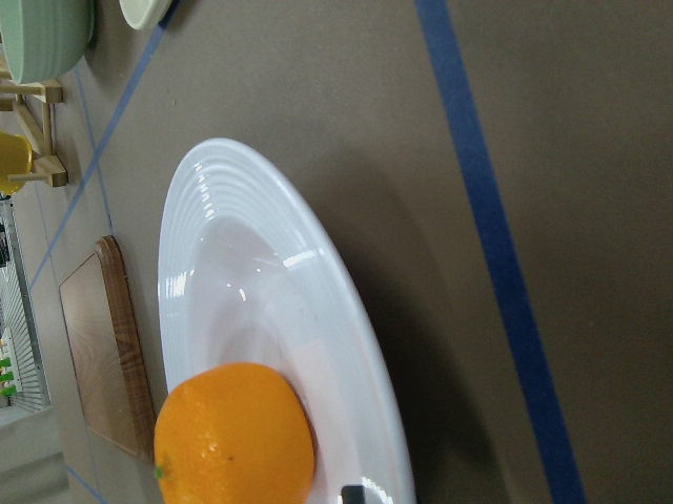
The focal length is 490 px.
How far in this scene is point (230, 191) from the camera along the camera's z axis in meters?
0.18

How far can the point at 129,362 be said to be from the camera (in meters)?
0.44

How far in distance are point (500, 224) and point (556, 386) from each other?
45 mm

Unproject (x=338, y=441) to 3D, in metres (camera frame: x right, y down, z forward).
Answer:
(0.001, 0.071, 0.181)

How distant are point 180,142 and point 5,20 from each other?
28.2cm

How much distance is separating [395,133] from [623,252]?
0.08 metres

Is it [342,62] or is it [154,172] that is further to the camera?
[154,172]

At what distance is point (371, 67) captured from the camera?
0.16 m

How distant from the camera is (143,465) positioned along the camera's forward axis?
491 mm

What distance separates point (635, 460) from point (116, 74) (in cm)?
40.4

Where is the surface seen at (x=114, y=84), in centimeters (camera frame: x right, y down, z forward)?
(-17.6, -13.2, 38.4)

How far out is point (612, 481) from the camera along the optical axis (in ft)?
0.39

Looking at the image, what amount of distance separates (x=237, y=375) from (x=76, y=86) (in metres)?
0.42

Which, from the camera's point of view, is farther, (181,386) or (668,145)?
(181,386)

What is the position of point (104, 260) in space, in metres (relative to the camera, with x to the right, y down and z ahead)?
(-0.213, 0.010, 0.445)

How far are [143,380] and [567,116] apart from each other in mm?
419

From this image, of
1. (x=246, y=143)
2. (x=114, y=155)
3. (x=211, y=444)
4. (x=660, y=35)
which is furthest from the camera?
(x=114, y=155)

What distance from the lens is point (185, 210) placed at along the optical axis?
217 millimetres

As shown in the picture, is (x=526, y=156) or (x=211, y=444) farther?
(x=211, y=444)

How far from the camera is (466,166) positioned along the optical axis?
0.14 metres

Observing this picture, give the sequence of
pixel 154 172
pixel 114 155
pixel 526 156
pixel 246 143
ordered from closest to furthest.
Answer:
pixel 526 156
pixel 246 143
pixel 154 172
pixel 114 155

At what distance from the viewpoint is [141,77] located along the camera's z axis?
0.34 meters

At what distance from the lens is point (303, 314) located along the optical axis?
0.20m
